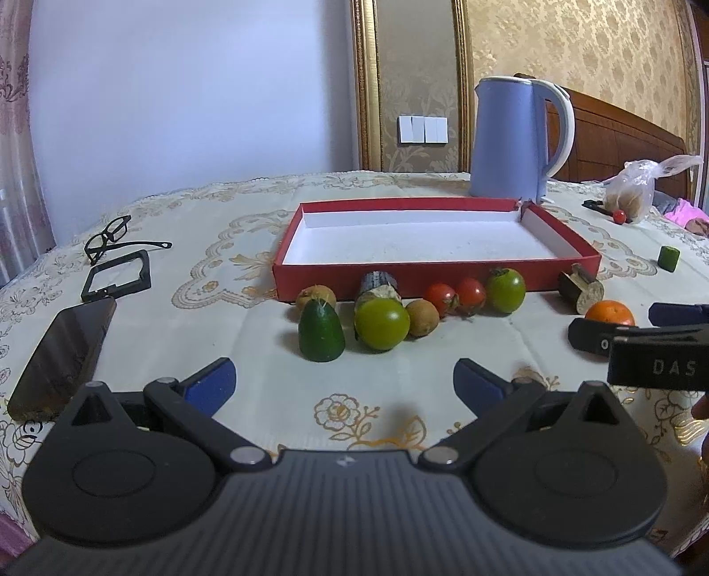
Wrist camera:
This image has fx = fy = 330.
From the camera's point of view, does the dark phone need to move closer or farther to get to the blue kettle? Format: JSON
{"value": "farther"}
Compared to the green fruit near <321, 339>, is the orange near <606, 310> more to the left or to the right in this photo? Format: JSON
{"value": "right"}
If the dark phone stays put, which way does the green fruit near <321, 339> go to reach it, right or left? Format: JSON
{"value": "left"}
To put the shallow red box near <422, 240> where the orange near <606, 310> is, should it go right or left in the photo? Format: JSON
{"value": "right"}
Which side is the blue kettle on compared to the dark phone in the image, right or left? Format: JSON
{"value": "right"}
